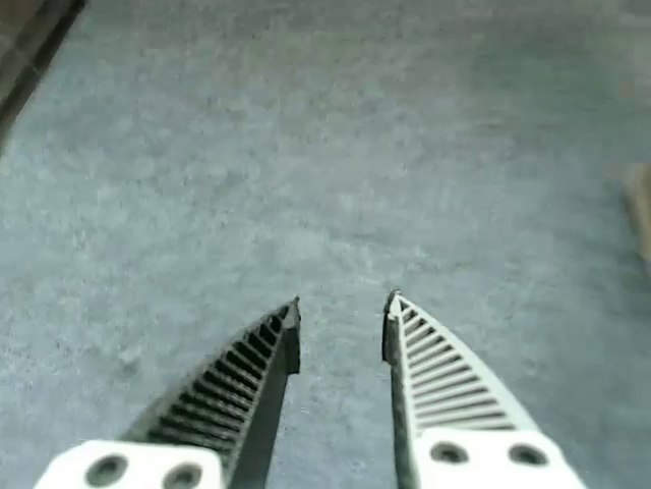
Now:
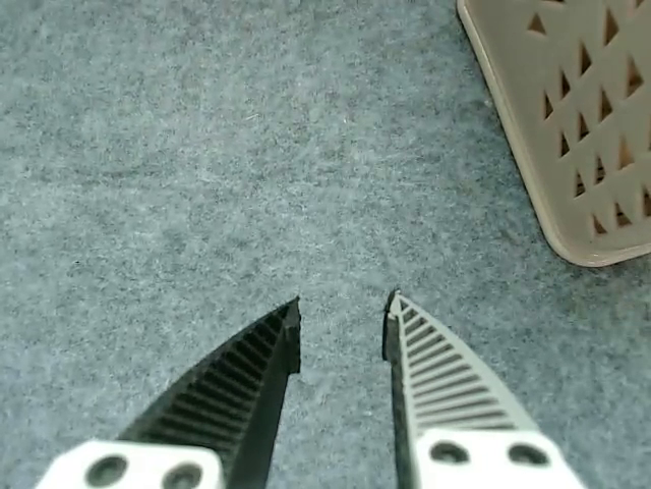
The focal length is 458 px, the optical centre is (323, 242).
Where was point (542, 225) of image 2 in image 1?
out of view
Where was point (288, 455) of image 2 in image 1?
hidden
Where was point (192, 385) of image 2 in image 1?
on the gripper
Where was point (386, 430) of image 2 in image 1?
hidden
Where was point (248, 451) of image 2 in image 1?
on the gripper
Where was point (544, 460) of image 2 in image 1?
on the gripper
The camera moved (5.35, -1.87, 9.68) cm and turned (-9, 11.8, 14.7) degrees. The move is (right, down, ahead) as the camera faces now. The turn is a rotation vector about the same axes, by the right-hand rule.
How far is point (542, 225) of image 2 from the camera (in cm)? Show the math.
In image 1: out of view, so can't triangulate
Depth by eye ≈ 19.5 cm
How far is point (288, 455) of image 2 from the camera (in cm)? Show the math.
In image 1: hidden, so can't triangulate
Depth by eye ≈ 18.7 cm
